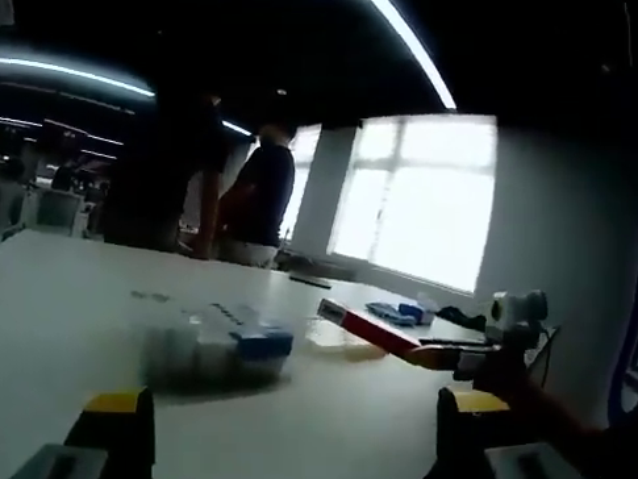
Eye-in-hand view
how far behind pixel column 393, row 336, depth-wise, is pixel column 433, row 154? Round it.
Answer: 239 cm
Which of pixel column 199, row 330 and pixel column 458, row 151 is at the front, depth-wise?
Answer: pixel column 199, row 330
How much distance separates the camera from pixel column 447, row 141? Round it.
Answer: 261 cm
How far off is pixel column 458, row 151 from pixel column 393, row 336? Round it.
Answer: 277 cm
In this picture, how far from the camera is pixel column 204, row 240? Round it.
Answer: 114 cm
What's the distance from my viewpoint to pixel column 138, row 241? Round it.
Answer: 103 cm
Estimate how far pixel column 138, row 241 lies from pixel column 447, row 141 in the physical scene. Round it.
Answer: 287 cm
